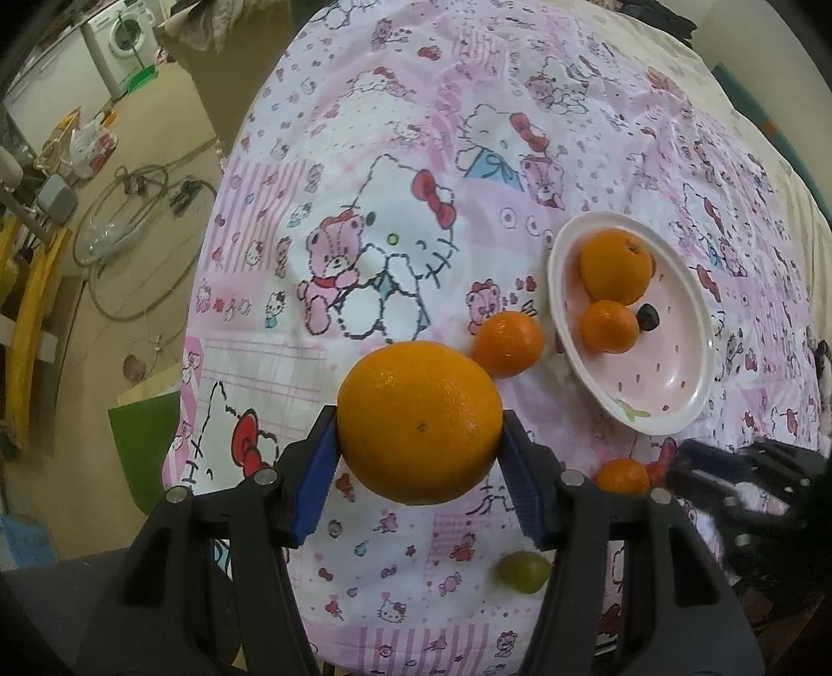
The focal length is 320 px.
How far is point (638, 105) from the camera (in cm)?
31.5
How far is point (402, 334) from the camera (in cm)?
18.6
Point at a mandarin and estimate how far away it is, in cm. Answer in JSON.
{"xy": [420, 414], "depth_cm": 9.7}
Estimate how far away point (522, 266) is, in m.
0.222
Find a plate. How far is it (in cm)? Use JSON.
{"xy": [654, 388], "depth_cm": 21.6}
